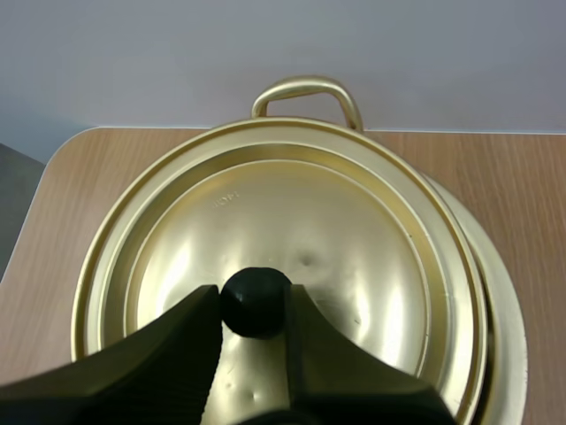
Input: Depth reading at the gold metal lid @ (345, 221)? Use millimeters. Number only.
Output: 148
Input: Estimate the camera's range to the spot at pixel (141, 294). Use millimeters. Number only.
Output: 154
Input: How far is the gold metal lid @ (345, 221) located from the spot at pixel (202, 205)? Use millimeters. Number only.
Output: 66
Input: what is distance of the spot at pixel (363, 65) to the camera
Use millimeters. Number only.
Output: 184
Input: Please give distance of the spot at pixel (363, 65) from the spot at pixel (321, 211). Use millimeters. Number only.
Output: 89
